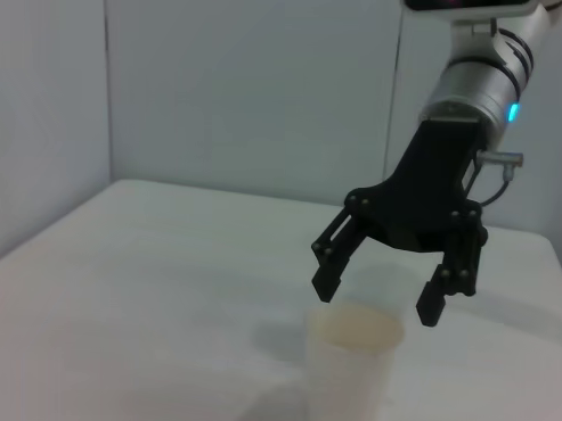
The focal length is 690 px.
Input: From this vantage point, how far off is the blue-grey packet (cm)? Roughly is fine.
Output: Blue-grey packet not visible
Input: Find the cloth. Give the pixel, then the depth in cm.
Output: Not found
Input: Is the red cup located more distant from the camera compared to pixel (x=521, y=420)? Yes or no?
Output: Not in this picture
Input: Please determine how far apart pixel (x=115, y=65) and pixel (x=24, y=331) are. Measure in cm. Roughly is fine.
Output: 42 centimetres
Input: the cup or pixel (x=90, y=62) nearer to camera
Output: The cup
